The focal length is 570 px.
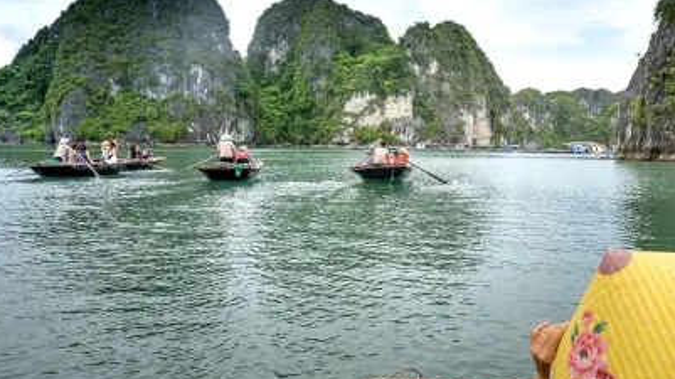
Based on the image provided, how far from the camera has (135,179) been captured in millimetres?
37746

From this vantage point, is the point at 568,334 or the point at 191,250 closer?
the point at 568,334

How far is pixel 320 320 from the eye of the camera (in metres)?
9.32

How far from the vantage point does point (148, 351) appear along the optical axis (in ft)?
27.1

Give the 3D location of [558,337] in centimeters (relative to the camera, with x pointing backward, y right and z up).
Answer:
(-200, 82, -55)

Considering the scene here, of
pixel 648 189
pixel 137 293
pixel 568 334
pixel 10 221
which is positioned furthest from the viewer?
pixel 648 189

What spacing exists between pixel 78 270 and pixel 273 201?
45.5 ft

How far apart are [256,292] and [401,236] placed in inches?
274

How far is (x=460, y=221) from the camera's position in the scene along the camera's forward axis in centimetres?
2029

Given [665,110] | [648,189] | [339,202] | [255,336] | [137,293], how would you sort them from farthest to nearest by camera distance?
[665,110] → [648,189] → [339,202] → [137,293] → [255,336]

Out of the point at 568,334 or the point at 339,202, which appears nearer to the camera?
the point at 568,334

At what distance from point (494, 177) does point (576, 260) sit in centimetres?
3213

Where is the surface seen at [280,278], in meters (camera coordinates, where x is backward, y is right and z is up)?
(-12.25, -1.14, -1.91)

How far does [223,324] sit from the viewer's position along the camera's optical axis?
9346 mm

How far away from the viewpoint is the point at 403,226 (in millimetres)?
19154

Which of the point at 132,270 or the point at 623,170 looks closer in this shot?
the point at 132,270

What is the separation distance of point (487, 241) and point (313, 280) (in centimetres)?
639

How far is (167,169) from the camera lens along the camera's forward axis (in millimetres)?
49609

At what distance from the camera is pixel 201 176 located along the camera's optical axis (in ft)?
138

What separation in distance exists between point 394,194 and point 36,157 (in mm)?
55878

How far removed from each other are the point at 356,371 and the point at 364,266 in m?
5.89

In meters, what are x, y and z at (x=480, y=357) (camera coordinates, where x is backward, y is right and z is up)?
(-7.61, 2.00, -2.34)

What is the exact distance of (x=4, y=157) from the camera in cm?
6763
